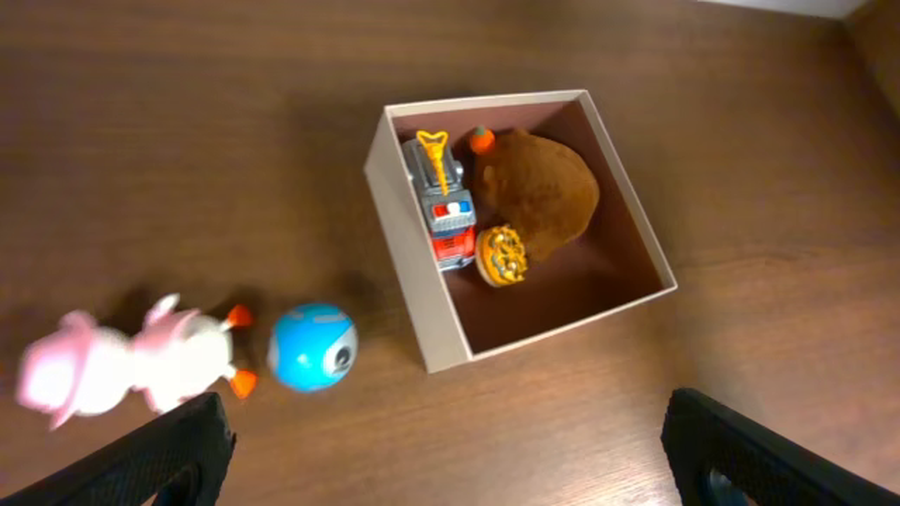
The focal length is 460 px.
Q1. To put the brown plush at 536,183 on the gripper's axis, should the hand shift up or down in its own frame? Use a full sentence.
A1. To aim directly at the brown plush at 536,183, the end effector must shift, in its own frame, down.

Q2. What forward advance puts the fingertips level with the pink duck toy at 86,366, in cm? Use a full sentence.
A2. Along where the gripper points, the separation between its tips and the pink duck toy at 86,366 is 13.2 centimeters.

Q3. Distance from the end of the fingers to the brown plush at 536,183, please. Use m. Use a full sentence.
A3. From the end effector fingertips to the brown plush at 536,183 it is 0.306 meters.

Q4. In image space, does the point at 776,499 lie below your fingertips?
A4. Yes.

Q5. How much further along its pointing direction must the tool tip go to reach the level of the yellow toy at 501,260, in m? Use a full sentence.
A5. The gripper's remaining advance to be level with the yellow toy at 501,260 is 0.268 meters.

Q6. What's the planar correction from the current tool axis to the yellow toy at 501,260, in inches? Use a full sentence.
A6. To line the gripper up with the yellow toy at 501,260 in its own frame, it should move 1.6 inches to the right and 3.9 inches down.

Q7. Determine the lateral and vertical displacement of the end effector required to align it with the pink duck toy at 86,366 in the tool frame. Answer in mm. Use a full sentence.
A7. Aligning the claw with the pink duck toy at 86,366 in the gripper's frame takes 208 millimeters to the left and 99 millimeters down.

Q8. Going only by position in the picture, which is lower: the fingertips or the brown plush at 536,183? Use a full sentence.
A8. In the picture, the fingertips appear lower than the brown plush at 536,183.

